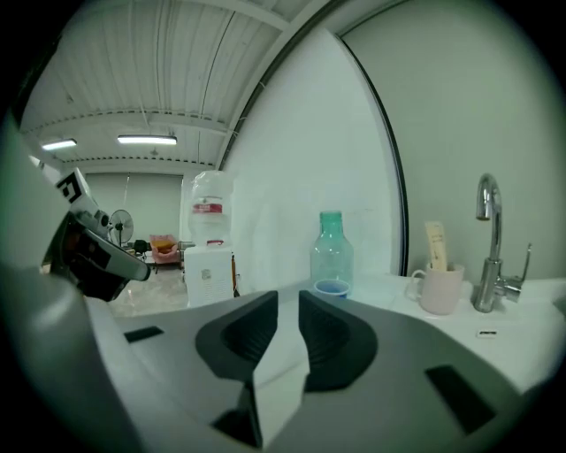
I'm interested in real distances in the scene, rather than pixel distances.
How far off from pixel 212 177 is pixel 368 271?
92.4cm

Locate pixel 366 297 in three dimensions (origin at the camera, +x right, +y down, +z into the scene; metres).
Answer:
(0.216, 0.196, 0.300)

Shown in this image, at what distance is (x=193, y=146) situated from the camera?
2.56 metres

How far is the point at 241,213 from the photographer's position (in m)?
1.52

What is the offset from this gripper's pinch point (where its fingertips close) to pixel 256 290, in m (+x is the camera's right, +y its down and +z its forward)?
(-0.253, 0.537, 1.005)

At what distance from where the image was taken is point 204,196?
2.416 feet

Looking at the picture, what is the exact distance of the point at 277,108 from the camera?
0.90 m

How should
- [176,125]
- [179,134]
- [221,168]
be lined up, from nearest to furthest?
1. [176,125]
2. [179,134]
3. [221,168]

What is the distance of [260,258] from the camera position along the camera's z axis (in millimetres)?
1056

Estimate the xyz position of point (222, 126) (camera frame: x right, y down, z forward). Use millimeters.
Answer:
(-1193, -1857, 2034)

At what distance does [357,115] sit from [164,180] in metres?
4.56

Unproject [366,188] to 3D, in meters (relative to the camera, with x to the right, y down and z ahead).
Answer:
(0.259, -0.119, 0.384)

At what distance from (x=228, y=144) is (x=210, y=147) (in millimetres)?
687

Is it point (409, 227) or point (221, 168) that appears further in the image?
point (221, 168)

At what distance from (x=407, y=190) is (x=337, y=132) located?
359 millimetres

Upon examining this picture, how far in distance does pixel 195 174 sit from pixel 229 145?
64.24 inches

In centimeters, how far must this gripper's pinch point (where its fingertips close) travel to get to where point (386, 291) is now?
35.9

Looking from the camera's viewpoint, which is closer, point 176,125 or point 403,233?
point 403,233

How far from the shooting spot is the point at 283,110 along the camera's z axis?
2.696 ft

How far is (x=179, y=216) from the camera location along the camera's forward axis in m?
3.08

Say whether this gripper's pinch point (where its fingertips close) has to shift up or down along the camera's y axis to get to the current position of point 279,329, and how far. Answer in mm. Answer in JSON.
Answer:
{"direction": "down", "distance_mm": 148}

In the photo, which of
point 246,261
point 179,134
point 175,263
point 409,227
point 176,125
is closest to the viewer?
point 409,227

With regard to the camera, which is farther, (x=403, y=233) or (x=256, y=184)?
(x=256, y=184)

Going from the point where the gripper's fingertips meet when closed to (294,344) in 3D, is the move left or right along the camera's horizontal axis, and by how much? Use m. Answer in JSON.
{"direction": "right", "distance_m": 0.022}

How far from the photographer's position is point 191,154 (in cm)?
287.2

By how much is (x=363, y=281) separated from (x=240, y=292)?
163.4cm

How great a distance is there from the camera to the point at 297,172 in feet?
2.23
